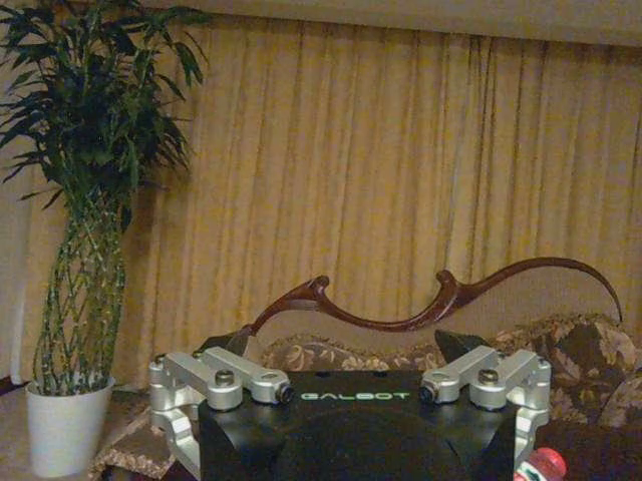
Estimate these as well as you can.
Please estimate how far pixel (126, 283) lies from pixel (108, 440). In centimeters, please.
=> Approx. 86.7 centimeters
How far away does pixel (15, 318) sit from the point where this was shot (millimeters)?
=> Approx. 2308 millimeters
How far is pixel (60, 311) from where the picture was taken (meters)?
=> Approx. 1.708 meters
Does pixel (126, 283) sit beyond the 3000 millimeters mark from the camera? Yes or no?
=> No
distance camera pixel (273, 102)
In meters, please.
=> Approx. 2.315 meters
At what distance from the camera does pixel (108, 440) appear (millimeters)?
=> Approx. 1807 millimeters
